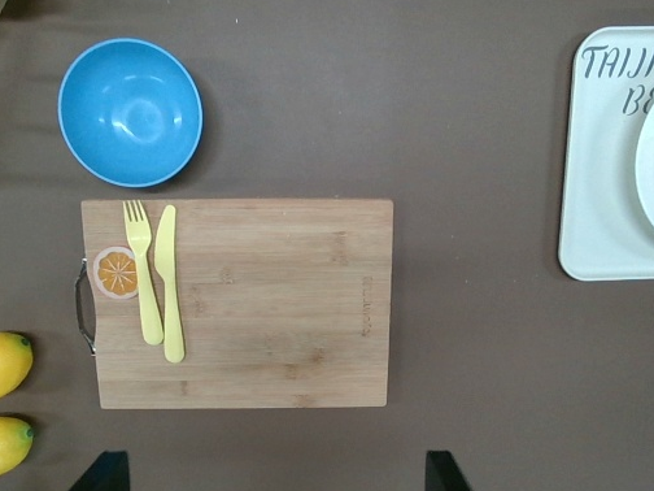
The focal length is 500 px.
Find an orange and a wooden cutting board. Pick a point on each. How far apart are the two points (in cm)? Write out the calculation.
Orange: at (114, 265), depth ≈ 53.6 cm
Wooden cutting board: at (284, 278), depth ≈ 54.6 cm
Difference in the image plane ≈ 18.2 cm
Depth difference = 54.6 - 53.6 = 1.0 cm
Straight-line distance = √(difference in the image plane² + depth difference²) = √(18.2² + 1.0²) = 18.2 cm
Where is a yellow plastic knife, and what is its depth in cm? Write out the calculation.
Location: (166, 234)
Edge pixels: (163, 210), (173, 361)
Apparent span = √((173 - 163)² + (361 - 210)²) = 151 px
Real span ≈ 16.8 cm
Depth = focal length · real span / apparent span = 500 · 16.8 / 151 = 55.6 cm
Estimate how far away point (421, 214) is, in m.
0.551
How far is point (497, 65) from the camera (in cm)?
52.1
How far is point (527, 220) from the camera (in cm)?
55.5
